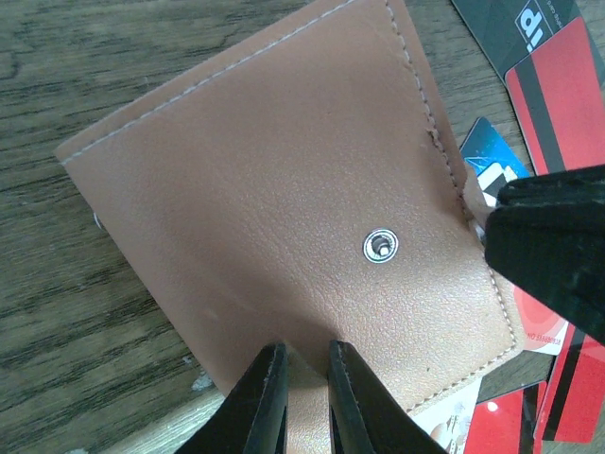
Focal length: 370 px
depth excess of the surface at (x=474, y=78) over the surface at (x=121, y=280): 0.043 m
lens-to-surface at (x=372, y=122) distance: 0.081 m
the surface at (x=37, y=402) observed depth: 0.084 m
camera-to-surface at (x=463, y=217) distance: 0.092 m
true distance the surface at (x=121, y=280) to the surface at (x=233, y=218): 0.034 m
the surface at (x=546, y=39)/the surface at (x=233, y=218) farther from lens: The surface at (x=546, y=39)
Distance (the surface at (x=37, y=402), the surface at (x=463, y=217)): 0.110 m
